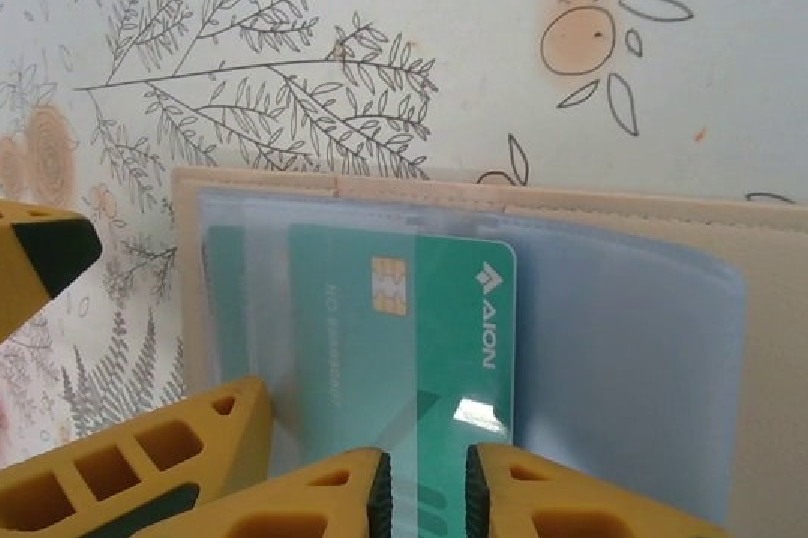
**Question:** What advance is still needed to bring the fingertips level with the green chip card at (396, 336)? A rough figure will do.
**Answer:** 1 in.

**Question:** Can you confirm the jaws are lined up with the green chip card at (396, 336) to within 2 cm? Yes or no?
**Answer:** Yes.

